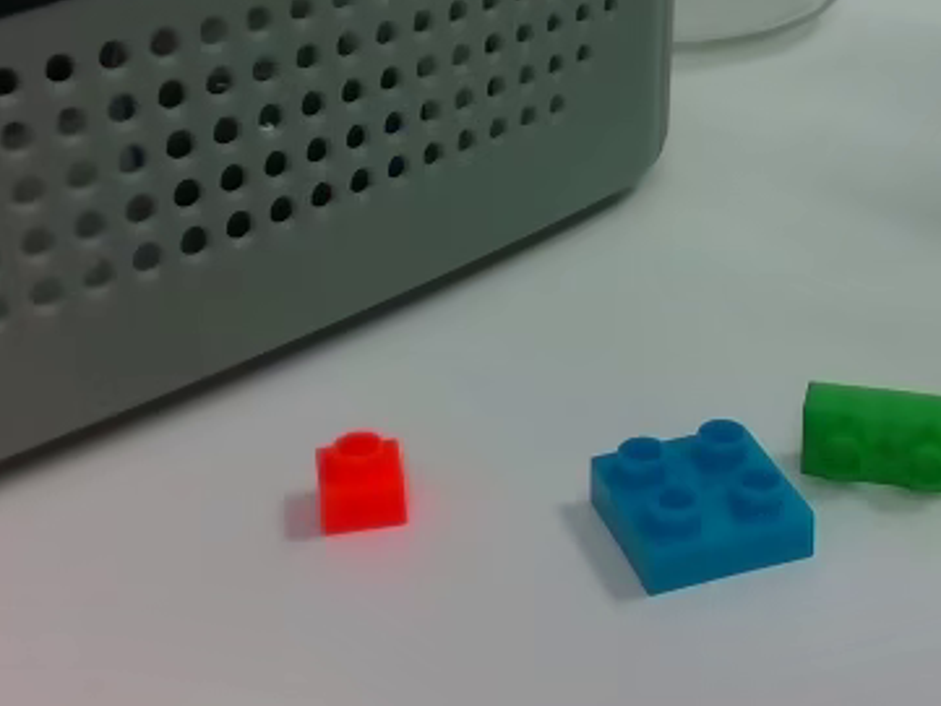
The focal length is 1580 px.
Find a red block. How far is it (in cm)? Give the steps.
Position in the image: (361, 470)
Opposite edges: (358, 433), (364, 529)
Span in pixels = sqrt((364 - 358)^2 + (529 - 433)^2) = 96 px
Real span: about 1.8 cm
Depth = focal length * real span / span in pixels = 1580 * 1.8 / 96 = 29.6 cm
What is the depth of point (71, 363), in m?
0.307
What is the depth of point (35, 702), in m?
0.257
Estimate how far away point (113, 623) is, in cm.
27.4
